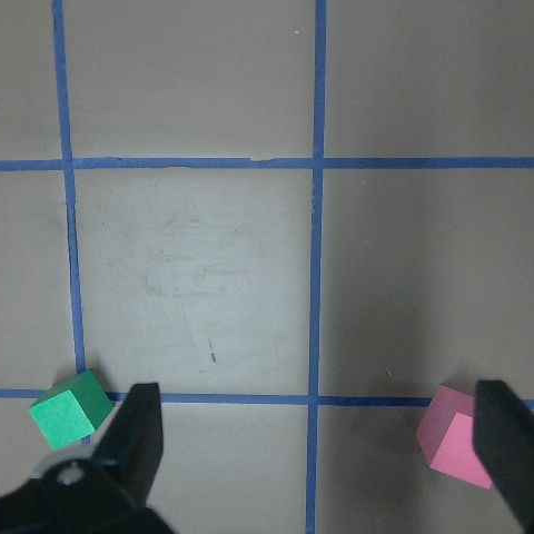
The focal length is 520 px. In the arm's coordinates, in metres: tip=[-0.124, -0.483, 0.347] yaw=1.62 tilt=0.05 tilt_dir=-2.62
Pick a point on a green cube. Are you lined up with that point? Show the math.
Green cube: at (73, 408)
Going straight down, the gripper lands at: (308, 247)
Gap right in the image ≈ -0.223 m
Gap up in the image ≈ -0.146 m
Image right, in the arm's axes = (cos(yaw), sin(yaw)) = (cos(1.62), sin(1.62)) = (-0.049, 0.999)
Image up, in the arm's axes = (-sin(yaw), cos(yaw)) = (-0.999, -0.049)
Move = gap right × image right + gap up × image up = -0.223 × (-0.049, 0.999) + (-0.146) × (-0.999, -0.049) = (0.157, -0.216) m
Goal = tip + move = (-0.124, -0.483) + (0.157, -0.216) = (0.033, -0.699) m
Length of the move = √(0.157² + (-0.216)²) = 0.267 m
Lined up (within 0.02 m)? 0.267 ≥ 0.02, so no
